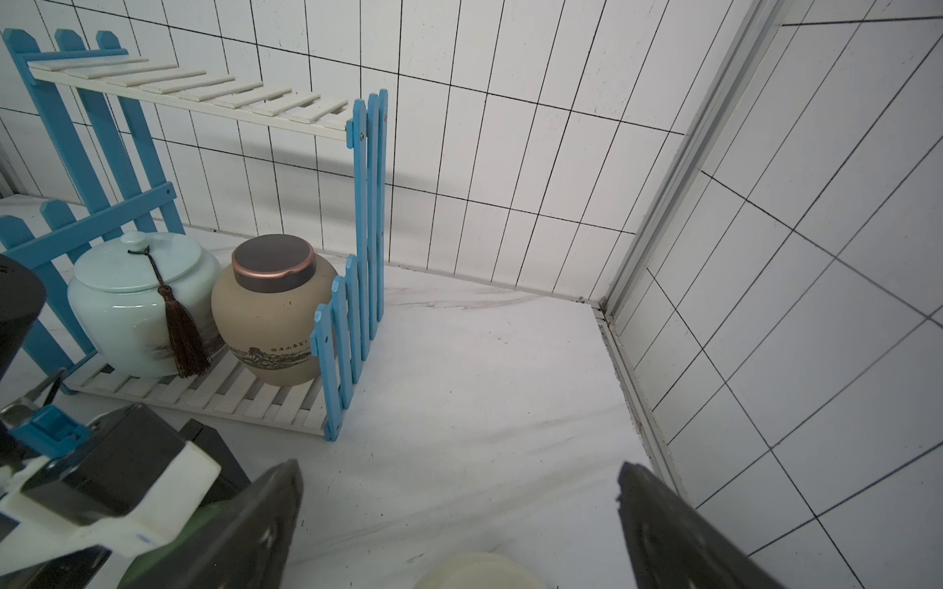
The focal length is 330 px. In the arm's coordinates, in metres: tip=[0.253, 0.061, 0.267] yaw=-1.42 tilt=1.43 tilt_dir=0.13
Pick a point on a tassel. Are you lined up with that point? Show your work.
Tassel: at (188, 348)
Going straight down, the gripper lands: below the picture
Error right in the picture: about -0.252 m
Error up in the picture: about 0.192 m
Picture right, in the arm's axes = (cos(yaw), sin(yaw)) = (cos(-1.42), sin(-1.42)) = (0.150, -0.989)
Picture up, in the arm's axes = (-sin(yaw), cos(yaw)) = (0.989, 0.150)
Move = error right * picture right + error up * picture up = -0.252 * (0.150, -0.989) + 0.192 * (0.989, 0.150) = (0.152, 0.278) m
Goal = tip + move = (0.253, 0.061) + (0.152, 0.278) = (0.405, 0.339) m
Length of the move = sqrt(0.152^2 + 0.278^2) = 0.317 m
Lined up (within 0.02 m)? 0.317 >= 0.02, so no
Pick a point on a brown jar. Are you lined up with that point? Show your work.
Brown jar: at (270, 291)
Going straight down, the gripper lands: below the picture
Error right in the picture: about -0.164 m
Error up in the picture: about 0.201 m
Picture right, in the arm's axes = (cos(yaw), sin(yaw)) = (cos(-1.42), sin(-1.42)) = (0.150, -0.989)
Picture up, in the arm's axes = (-sin(yaw), cos(yaw)) = (0.989, 0.150)
Move = error right * picture right + error up * picture up = -0.164 * (0.150, -0.989) + 0.201 * (0.989, 0.150) = (0.174, 0.192) m
Goal = tip + move = (0.253, 0.061) + (0.174, 0.192) = (0.427, 0.253) m
Length of the move = sqrt(0.174^2 + 0.192^2) = 0.259 m
Lined up (within 0.02 m)? 0.259 >= 0.02, so no
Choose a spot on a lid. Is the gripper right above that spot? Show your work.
Lid: at (113, 271)
Going straight down, the gripper lands: below the picture
Error right in the picture: about -0.312 m
Error up in the picture: about 0.210 m
Picture right, in the arm's axes = (cos(yaw), sin(yaw)) = (cos(-1.42), sin(-1.42)) = (0.150, -0.989)
Picture up, in the arm's axes = (-sin(yaw), cos(yaw)) = (0.989, 0.150)
Move = error right * picture right + error up * picture up = -0.312 * (0.150, -0.989) + 0.210 * (0.989, 0.150) = (0.161, 0.340) m
Goal = tip + move = (0.253, 0.061) + (0.161, 0.340) = (0.414, 0.401) m
Length of the move = sqrt(0.161^2 + 0.340^2) = 0.376 m
Lined up (within 0.02 m)? 0.376 >= 0.02, so no
